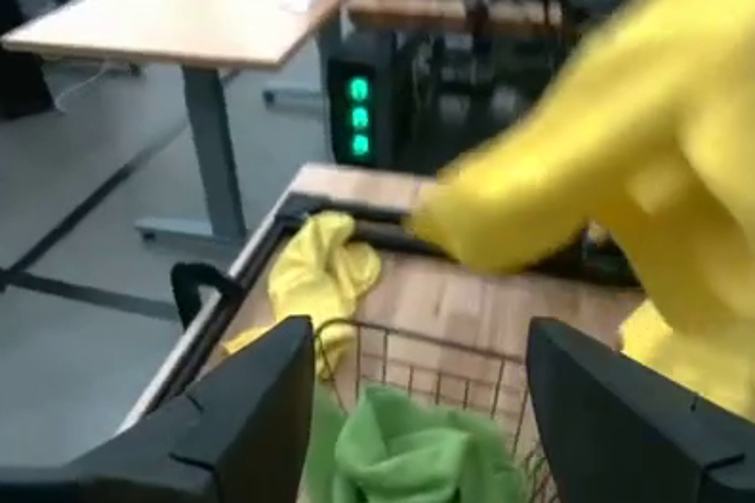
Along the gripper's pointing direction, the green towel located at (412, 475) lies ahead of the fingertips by 26.9 cm.
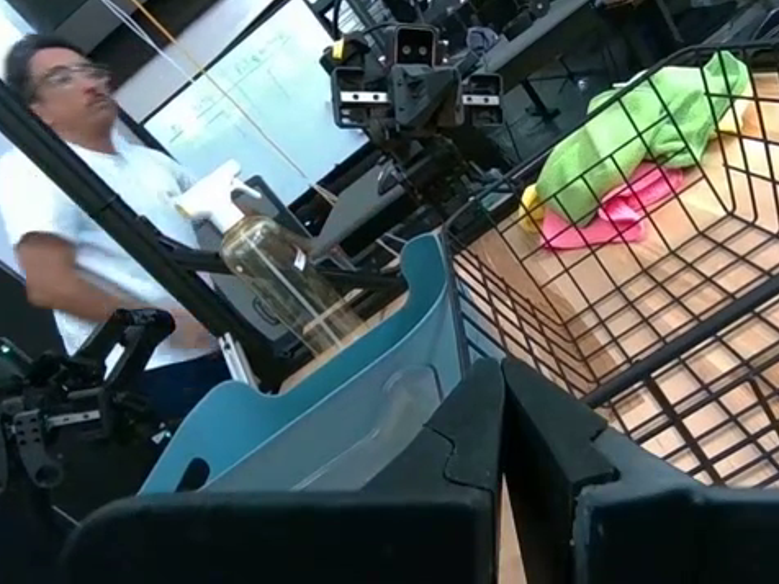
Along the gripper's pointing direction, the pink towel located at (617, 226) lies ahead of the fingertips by 39.2 cm.
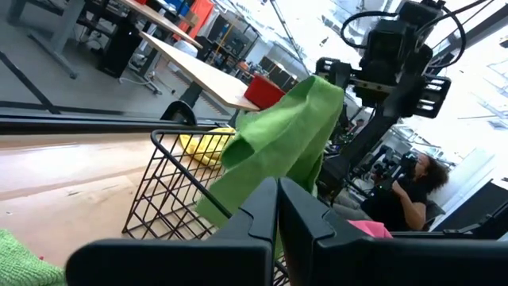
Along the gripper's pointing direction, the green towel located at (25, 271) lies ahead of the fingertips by 1.9 cm.
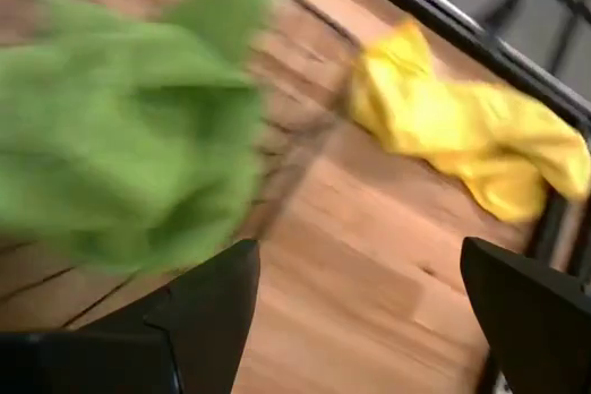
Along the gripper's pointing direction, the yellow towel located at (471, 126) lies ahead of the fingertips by 25.7 cm.
